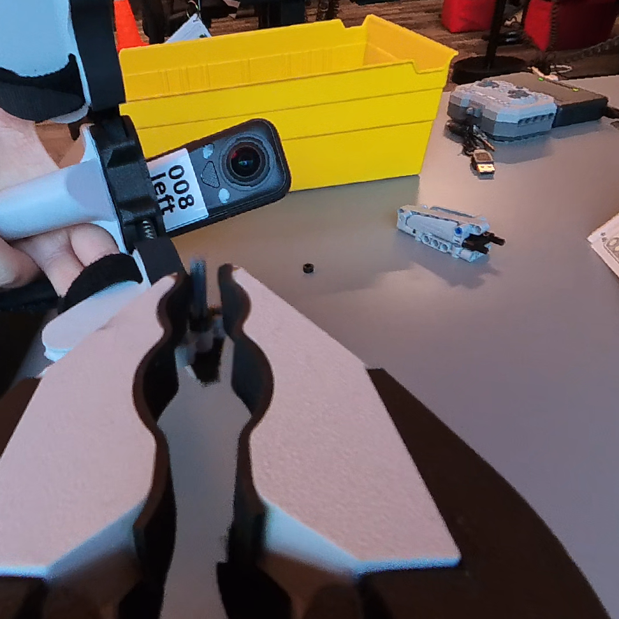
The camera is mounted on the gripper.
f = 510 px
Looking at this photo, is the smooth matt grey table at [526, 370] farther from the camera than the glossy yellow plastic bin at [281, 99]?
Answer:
No.
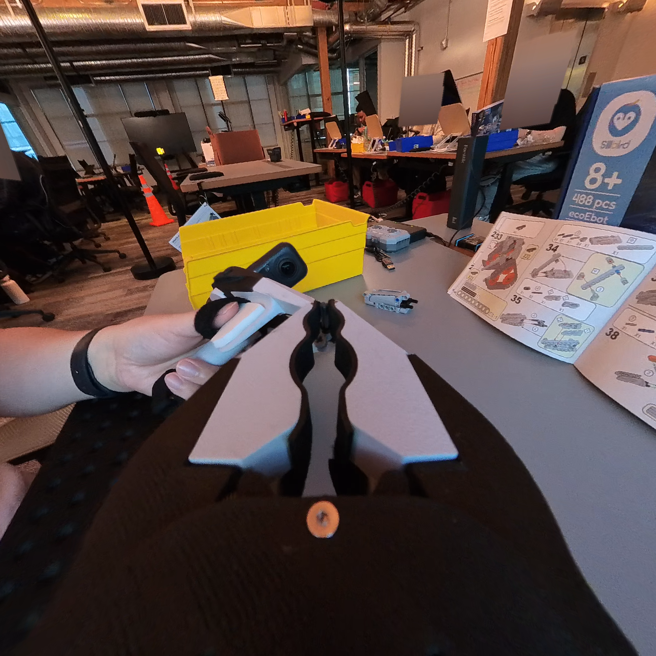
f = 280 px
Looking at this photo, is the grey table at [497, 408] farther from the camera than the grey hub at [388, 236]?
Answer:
No.
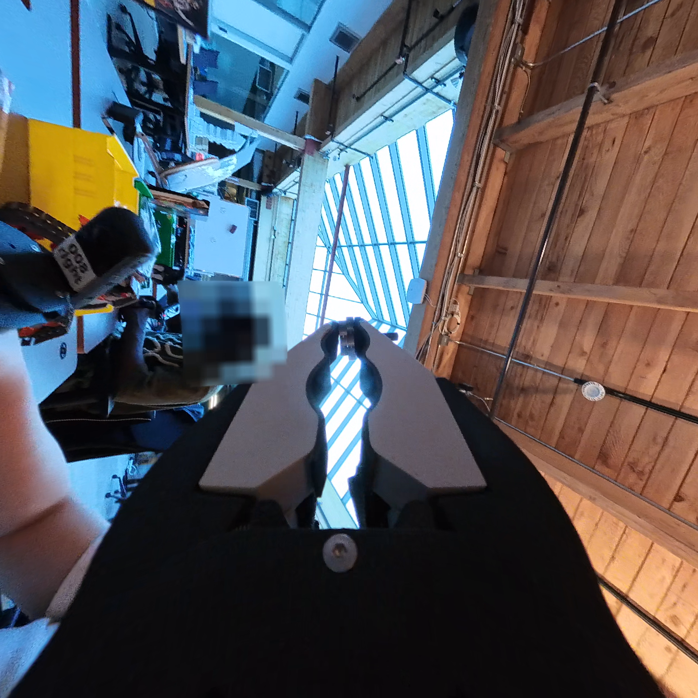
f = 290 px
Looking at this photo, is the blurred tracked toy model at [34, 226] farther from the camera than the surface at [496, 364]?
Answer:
No.
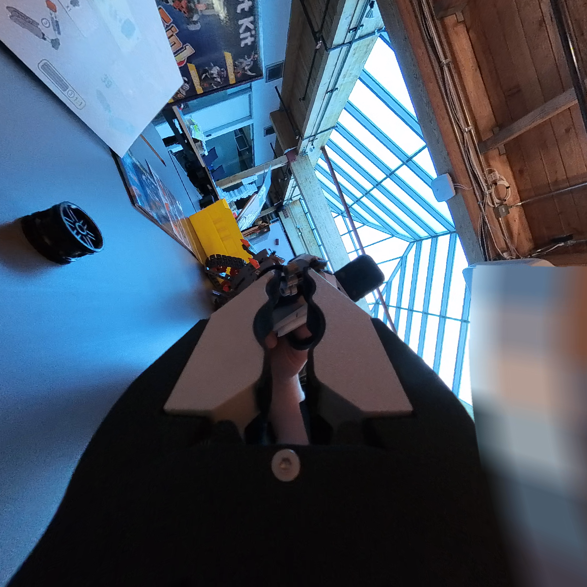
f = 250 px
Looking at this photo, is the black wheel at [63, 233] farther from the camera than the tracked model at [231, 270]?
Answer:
No.
